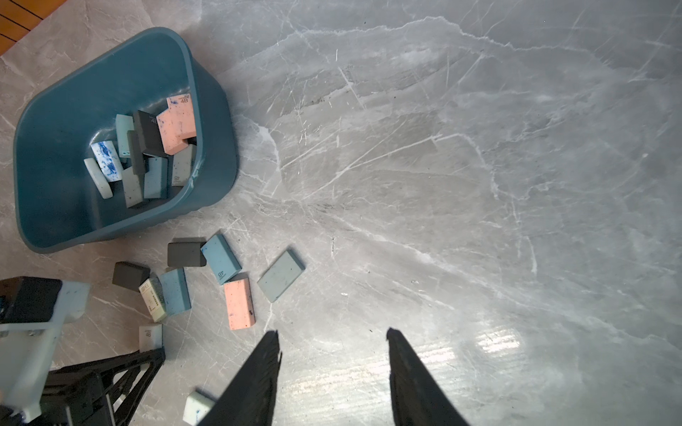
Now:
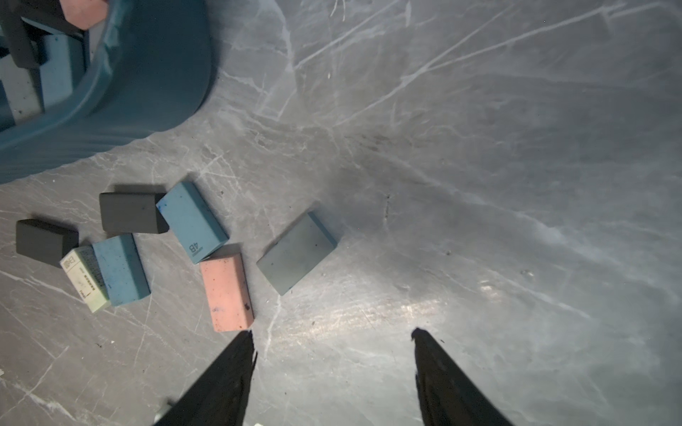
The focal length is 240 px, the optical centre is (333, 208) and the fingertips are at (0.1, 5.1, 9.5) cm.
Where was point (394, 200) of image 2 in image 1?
[336, 241]
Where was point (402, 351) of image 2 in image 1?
[347, 340]
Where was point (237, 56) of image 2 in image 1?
[250, 163]
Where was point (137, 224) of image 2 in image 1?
[188, 261]
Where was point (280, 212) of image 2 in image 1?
[272, 250]
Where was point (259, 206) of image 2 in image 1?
[260, 247]
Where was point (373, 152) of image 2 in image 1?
[323, 213]
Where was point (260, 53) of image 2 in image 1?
[263, 161]
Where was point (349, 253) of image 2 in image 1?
[312, 274]
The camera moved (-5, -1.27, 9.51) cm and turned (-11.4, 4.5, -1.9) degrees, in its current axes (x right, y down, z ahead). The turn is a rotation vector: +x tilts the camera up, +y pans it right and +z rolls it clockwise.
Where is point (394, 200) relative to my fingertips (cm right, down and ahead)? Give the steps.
In image 1: (336, 241)
Lens distortion: small
With the camera's turn undone = (336, 241) rotated by (11.4, -4.5, 1.9) degrees = (317, 193)
Parallax in x = 317 - 394 = -77 px
Pixels from centre = 317 - 333 = -16 px
Depth = (focal length * move right - pixels from centre * move ahead) / parallax = (240 * (-5) - (-16) * 9.51) / (-77) = (-1200 - (-152.16)) / (-77) = -1047.84 / (-77) = 13.6 cm
Right of the camera = (x - centre x) * depth / focal length = (394 - 333) * 13.6 / 240 = 3.5 cm
Down from the camera = (y - centre y) * depth / focal length = (200 - 208) * 13.6 / 240 = -0.5 cm
Offset = (right, down, depth) - fingertips = (3.5, -0.5, 13.6) - (0.1, 5.1, 9.5) = (3.4, -5.6, 4.1) cm
Between the fingers? no
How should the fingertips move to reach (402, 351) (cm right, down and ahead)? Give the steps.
In image 1: (347, 340)
Lens distortion: small
With the camera's turn undone = (347, 340) rotated by (11.4, -4.5, 1.9) degrees = (324, 283)
Parallax in x = 324 - 402 = -78 px
Pixels from centre = 324 - 333 = -9 px
Depth = (focal length * move right - pixels from centre * move ahead) / parallax = (240 * (-5) - (-9) * 9.51) / (-78) = (-1200 - (-85.59)) / (-78) = -1114.41 / (-78) = 14.3 cm
Right of the camera ≈ 4.1 cm
Down from the camera ≈ 8.1 cm
Offset = (right, down, depth) - fingertips = (4.1, 8.1, 14.3) - (0.1, 5.1, 9.5) = (4.0, 3.0, 4.8) cm
Between the fingers? no
